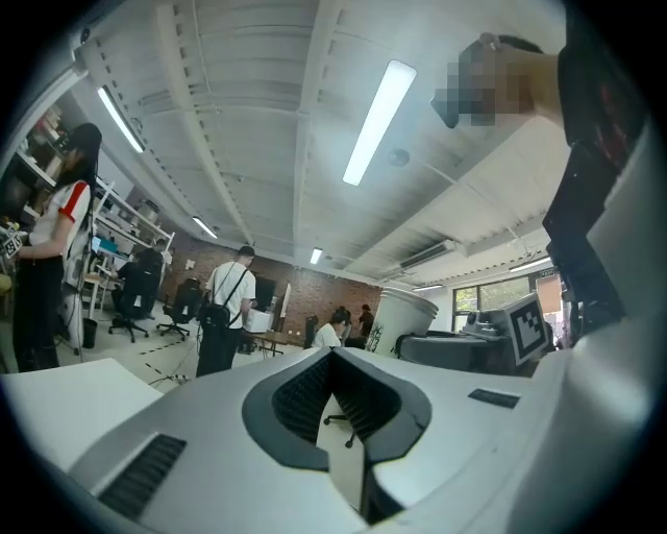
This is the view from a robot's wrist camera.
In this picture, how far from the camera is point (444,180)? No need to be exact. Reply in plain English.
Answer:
1.5 m from the camera.
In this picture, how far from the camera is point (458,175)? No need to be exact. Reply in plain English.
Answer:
1.3 m from the camera.
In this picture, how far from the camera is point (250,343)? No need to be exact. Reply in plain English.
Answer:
2.9 m from the camera.
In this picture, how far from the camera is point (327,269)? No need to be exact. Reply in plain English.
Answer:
5.3 m from the camera.
